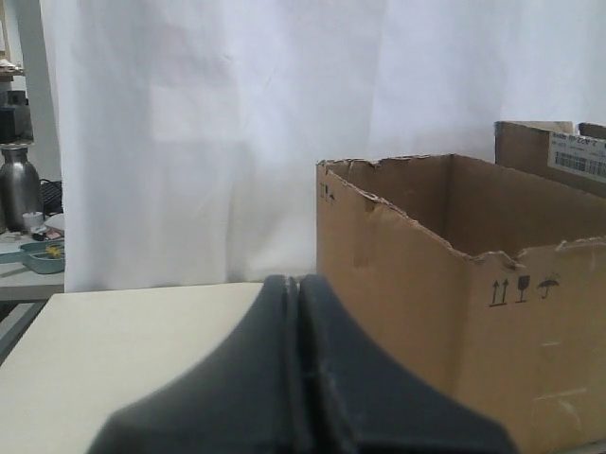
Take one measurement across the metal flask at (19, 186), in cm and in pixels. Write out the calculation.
True span ≈ 17.1 cm
Opposite edges: (14, 146), (24, 227)
Span in the image = √((24 - 14)² + (227 - 146)²) = 82 px
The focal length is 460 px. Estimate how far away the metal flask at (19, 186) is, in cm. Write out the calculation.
Distance from the camera = focal length × true span / span in the image = 460 × 17.1 / 82 = 95.9 cm
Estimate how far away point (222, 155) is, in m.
0.661
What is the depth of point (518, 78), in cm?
70.8
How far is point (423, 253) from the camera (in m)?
0.369
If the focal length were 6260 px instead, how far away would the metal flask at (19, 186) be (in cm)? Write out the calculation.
Distance from the camera = focal length × true span / span in the image = 6260 × 17.1 / 82 = 1305.4 cm
